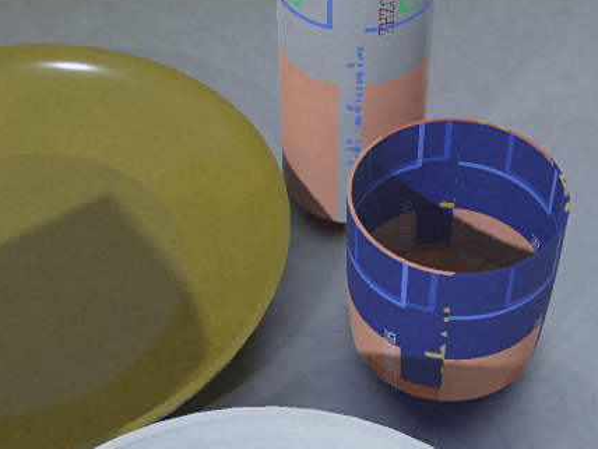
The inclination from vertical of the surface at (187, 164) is 62°.
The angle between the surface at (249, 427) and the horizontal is 87°.
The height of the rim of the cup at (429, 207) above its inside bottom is 6 cm.
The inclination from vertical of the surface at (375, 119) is 0°.
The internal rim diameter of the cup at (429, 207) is 7 cm.
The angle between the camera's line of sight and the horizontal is 47°.
